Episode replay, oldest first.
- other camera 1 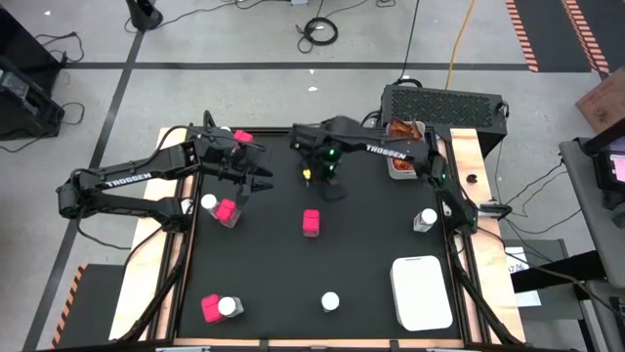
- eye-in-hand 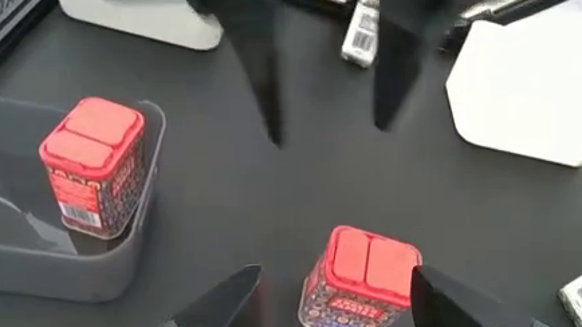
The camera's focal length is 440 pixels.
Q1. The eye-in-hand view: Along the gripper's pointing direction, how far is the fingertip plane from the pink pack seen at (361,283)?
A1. about 15.3 cm

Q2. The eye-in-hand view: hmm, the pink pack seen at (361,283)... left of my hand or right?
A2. right

